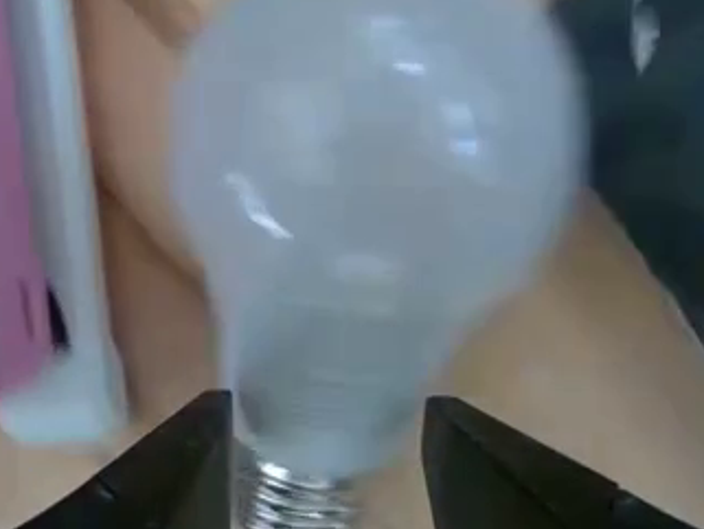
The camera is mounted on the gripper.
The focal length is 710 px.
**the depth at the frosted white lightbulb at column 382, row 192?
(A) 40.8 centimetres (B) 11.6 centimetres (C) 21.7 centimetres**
(B)

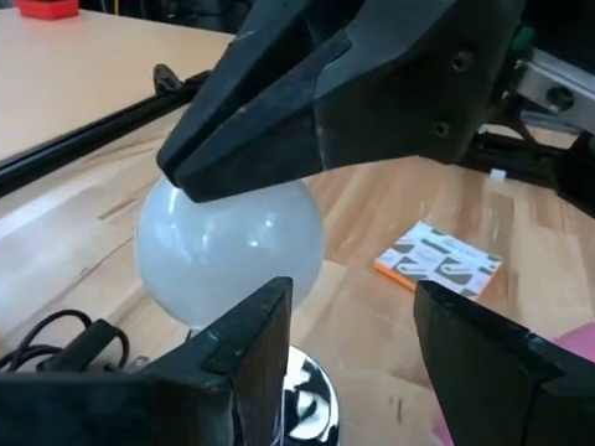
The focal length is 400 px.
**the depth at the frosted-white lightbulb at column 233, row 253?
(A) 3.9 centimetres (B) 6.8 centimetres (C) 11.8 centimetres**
(C)

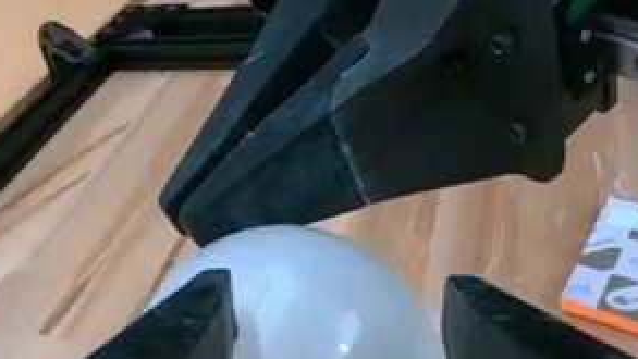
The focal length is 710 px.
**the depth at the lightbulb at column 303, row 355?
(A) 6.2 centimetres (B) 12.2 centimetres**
(B)

